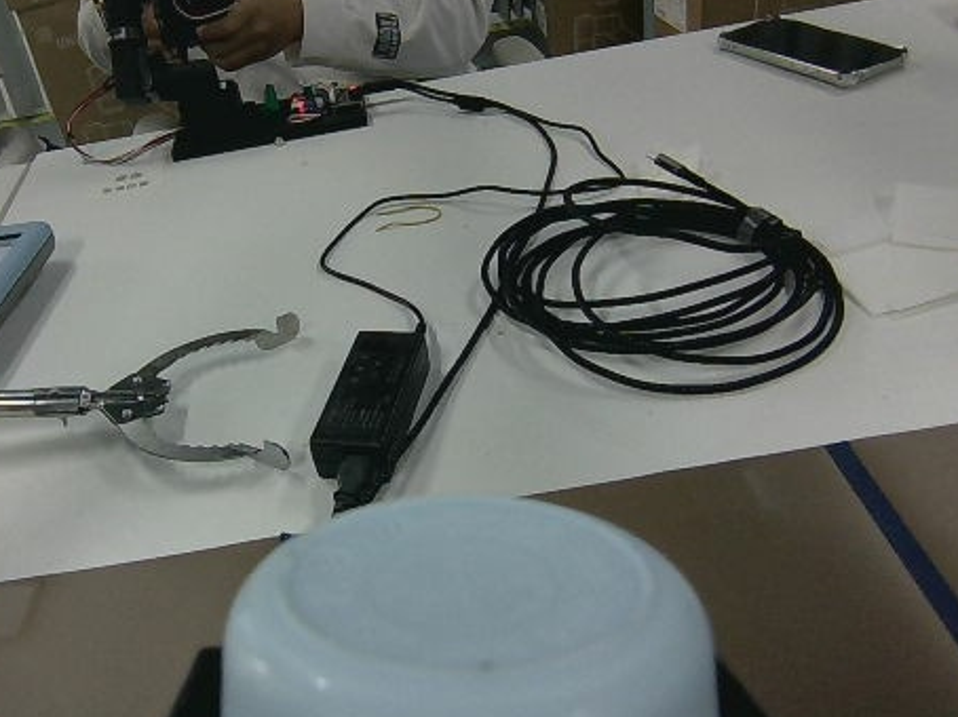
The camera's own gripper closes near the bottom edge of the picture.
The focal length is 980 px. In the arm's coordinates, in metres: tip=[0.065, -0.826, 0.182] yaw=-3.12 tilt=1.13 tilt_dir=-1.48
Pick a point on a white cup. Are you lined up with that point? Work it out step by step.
White cup: at (456, 669)
Spot straight below the gripper: (452, 690)
Offset right in the image ≈ 0.004 m
Offset up in the image ≈ -0.030 m (measured in the arm's xy plane; from this camera angle, the point appears above the landing spot)
Image right, in the arm's axes = (cos(yaw), sin(yaw)) = (cos(-3.12), sin(-3.12)) = (-1.000, -0.022)
Image up, in the arm's axes = (-sin(yaw), cos(yaw)) = (0.022, -1.000)
Move = offset right · image right + offset up · image up = 0.004 · (-1.000, -0.022) + (-0.030) · (0.022, -1.000) = (-0.005, 0.030) m
New position = tip + move = (0.065, -0.826) + (-0.005, 0.030) = (0.060, -0.796) m
Distance to move = √((-0.005)² + 0.030²) = 0.030 m
Lined up (within 0.02 m)? 0.030 ≥ 0.02, so no
